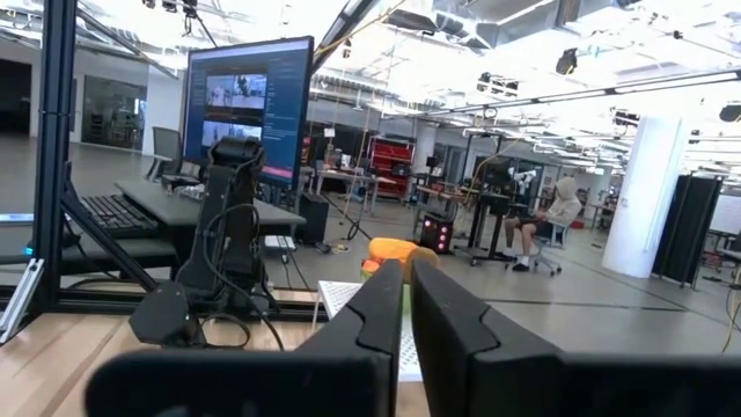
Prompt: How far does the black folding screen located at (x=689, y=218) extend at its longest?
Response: 1427 millimetres

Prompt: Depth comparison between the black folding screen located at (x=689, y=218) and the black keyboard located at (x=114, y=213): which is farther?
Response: the black folding screen

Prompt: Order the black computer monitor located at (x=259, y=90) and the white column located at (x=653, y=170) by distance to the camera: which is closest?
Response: the black computer monitor

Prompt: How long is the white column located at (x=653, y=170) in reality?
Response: 2172 millimetres

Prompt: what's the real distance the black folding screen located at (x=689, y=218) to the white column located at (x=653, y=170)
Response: 862 millimetres

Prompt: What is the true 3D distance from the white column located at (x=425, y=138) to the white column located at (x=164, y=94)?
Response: 3542 millimetres

